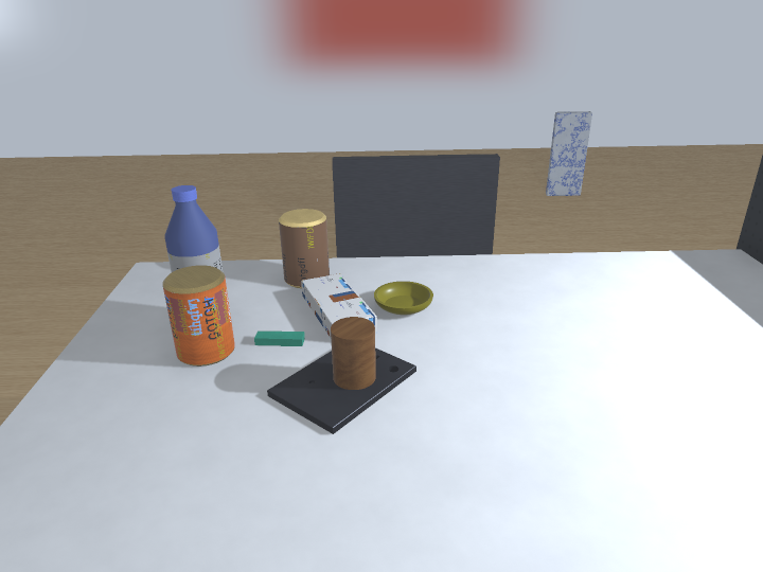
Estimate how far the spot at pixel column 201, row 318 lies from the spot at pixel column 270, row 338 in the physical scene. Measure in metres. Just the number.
0.103

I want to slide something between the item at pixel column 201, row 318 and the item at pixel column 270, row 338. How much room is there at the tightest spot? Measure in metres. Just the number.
0.026

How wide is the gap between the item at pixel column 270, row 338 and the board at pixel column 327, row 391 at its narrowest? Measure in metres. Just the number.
0.047

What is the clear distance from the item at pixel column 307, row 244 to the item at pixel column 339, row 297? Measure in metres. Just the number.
0.018

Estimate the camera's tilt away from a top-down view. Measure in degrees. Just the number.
63

